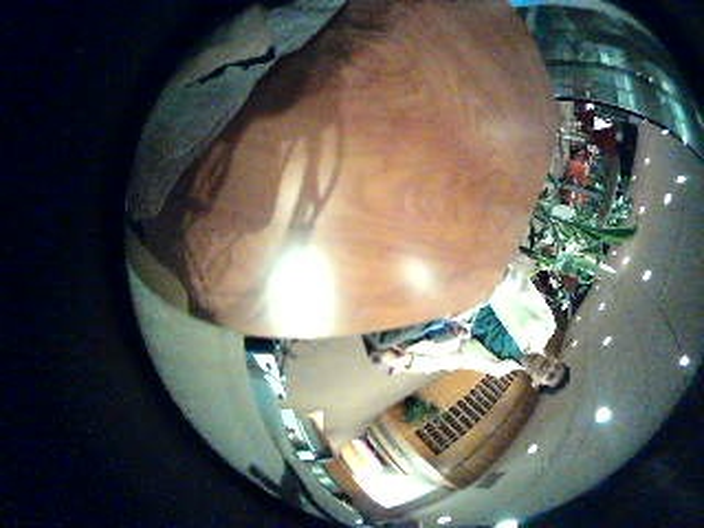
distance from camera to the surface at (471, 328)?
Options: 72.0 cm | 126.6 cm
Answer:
72.0 cm
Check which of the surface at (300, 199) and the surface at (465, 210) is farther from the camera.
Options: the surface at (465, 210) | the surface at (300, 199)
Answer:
the surface at (465, 210)
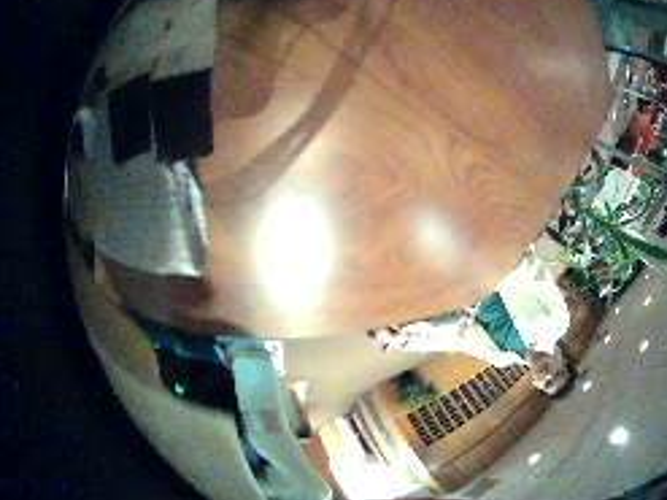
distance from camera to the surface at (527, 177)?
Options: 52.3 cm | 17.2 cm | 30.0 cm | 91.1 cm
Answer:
17.2 cm
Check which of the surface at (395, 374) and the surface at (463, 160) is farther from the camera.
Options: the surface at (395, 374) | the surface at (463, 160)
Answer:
the surface at (395, 374)
